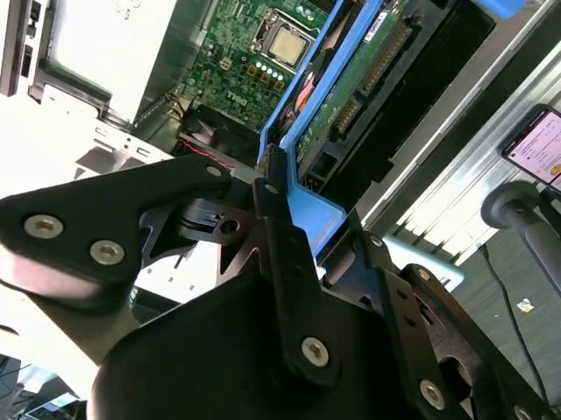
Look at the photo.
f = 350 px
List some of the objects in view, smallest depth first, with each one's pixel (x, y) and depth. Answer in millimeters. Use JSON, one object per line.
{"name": "green motherboard", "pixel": [388, 33], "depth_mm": 120}
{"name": "light blue plastic object", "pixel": [320, 218], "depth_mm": 138}
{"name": "square computer processor", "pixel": [287, 46], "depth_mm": 394}
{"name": "green motherboard", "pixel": [251, 51], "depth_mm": 396}
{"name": "black smartphone", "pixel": [534, 145], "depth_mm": 457}
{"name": "light blue plastic object", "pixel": [401, 254], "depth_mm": 529}

